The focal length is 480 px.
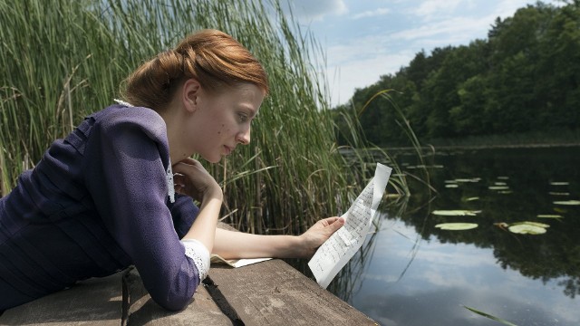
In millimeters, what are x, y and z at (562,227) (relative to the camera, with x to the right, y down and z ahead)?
(1731, 412, 3053)

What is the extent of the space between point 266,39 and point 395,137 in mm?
38049

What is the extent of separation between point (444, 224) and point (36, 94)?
8.52ft

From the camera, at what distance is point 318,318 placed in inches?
33.1

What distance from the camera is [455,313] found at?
173 centimetres

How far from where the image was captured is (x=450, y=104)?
37062 mm

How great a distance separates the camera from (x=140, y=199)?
2.71 feet

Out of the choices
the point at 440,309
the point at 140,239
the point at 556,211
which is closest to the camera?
the point at 140,239

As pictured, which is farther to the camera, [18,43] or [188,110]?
[18,43]

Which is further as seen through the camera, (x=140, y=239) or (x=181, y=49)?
(x=181, y=49)

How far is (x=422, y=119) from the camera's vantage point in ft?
135

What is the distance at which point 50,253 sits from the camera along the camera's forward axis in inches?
38.4

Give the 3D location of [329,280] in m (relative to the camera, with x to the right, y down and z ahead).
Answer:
(0.09, 0.28, 1.15)

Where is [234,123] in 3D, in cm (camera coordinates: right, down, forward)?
(-12, -9, 105)

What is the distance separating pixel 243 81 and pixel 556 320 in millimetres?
1378

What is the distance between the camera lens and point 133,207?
83cm

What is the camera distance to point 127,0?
236 centimetres

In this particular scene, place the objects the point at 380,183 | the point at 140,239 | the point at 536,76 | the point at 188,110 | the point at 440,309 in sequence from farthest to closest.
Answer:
the point at 536,76
the point at 440,309
the point at 380,183
the point at 188,110
the point at 140,239

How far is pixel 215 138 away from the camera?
3.46 feet

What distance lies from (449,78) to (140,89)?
39.6 metres

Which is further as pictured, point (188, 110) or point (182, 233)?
point (182, 233)

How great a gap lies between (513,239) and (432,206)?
54.1 inches

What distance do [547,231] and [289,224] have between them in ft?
5.35
